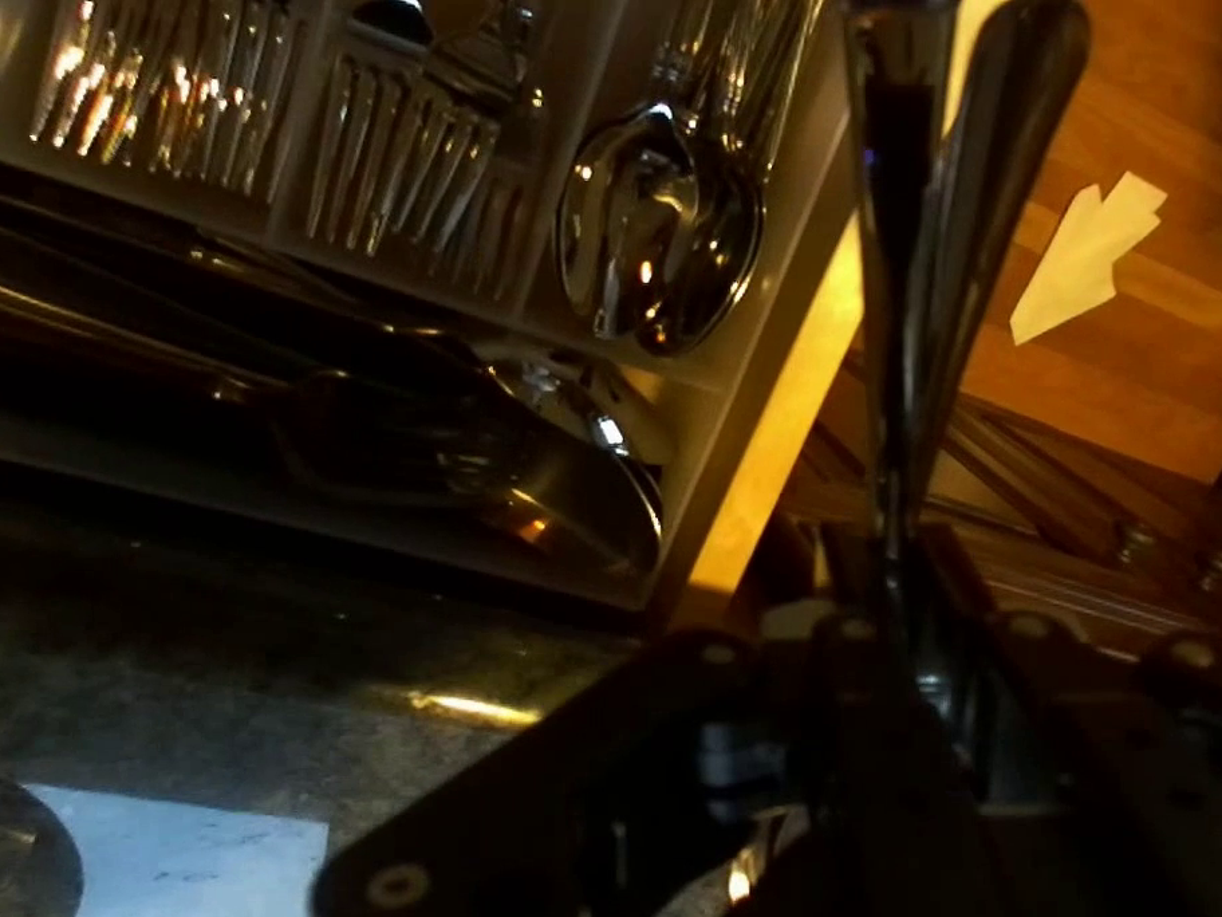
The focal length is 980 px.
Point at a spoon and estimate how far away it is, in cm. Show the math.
Location: (631, 192)
Edge pixels: (587, 141), (696, 184)
Apparent size = √((696 - 587)² + (184 - 141)²) = 117 px
Real size ≈ 3.5 cm
Distance from the camera = focal length · real size / apparent size = 980 · 3.5 / 117 = 29.3 cm
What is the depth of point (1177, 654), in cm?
11.9
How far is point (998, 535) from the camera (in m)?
0.554
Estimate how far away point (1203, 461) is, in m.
1.352
